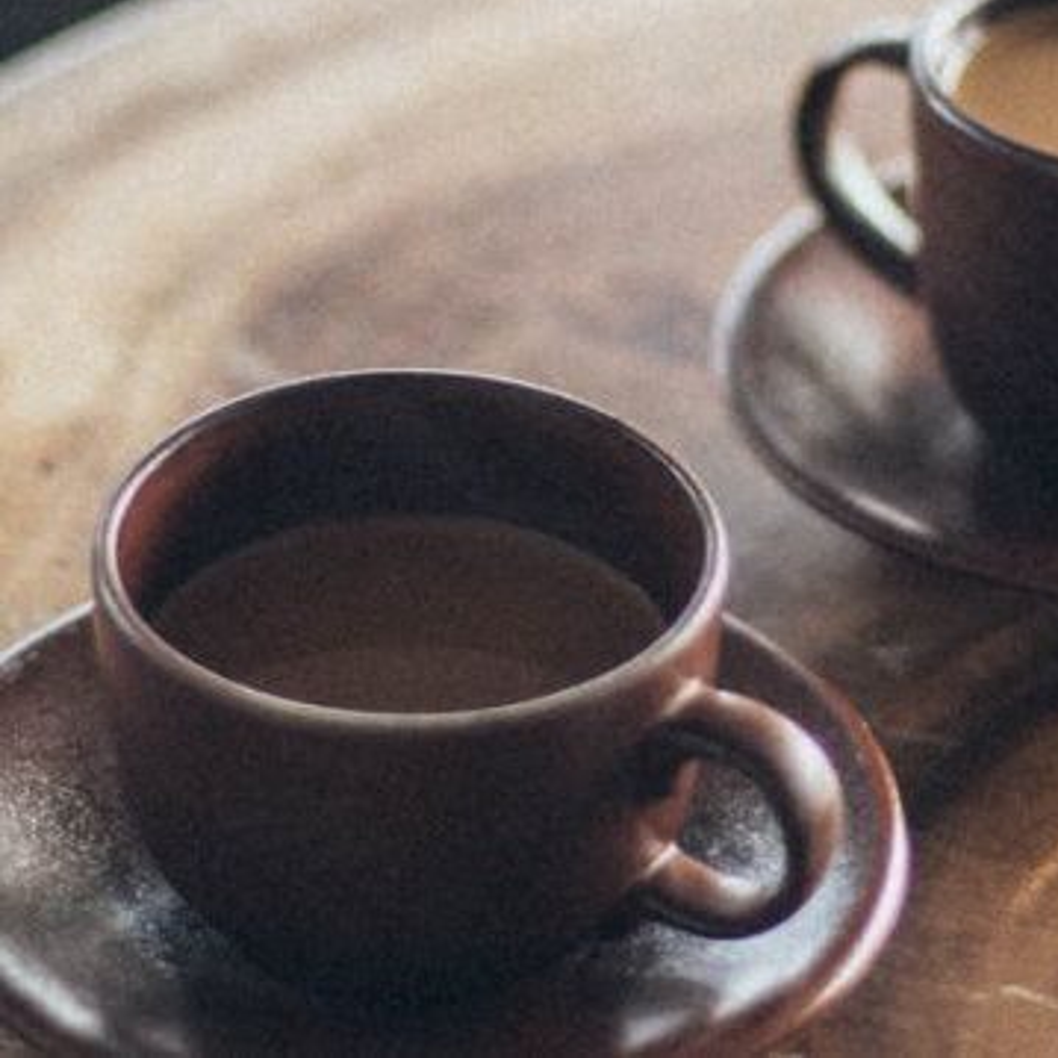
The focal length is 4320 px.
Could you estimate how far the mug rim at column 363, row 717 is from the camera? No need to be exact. approximately 21 inches
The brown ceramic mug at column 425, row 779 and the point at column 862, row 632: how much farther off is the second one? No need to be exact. approximately 5 inches
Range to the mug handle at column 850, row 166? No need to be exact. approximately 30 inches
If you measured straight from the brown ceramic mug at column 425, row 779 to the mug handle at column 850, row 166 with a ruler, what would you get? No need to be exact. approximately 9 inches
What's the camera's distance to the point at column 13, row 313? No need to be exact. approximately 30 inches
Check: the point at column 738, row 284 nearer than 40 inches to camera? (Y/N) Y
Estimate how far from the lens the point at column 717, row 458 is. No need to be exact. approximately 28 inches
